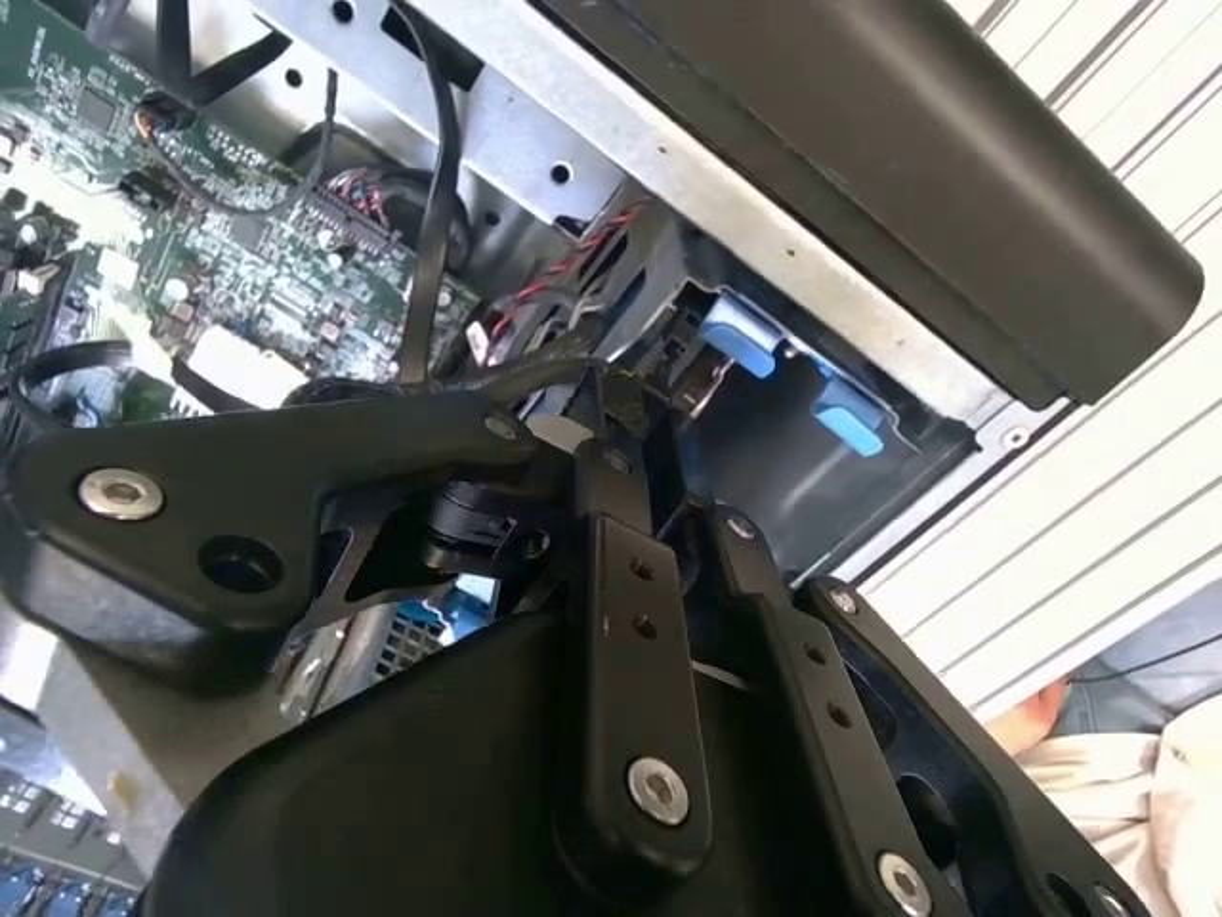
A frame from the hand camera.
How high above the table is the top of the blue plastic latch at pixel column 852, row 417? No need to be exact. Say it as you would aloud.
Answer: sixteen centimetres
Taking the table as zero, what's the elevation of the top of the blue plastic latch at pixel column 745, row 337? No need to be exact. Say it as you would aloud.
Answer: sixteen centimetres
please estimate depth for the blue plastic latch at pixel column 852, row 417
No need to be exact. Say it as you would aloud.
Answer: fifteen centimetres
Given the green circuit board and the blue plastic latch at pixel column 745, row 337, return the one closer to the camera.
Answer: the blue plastic latch
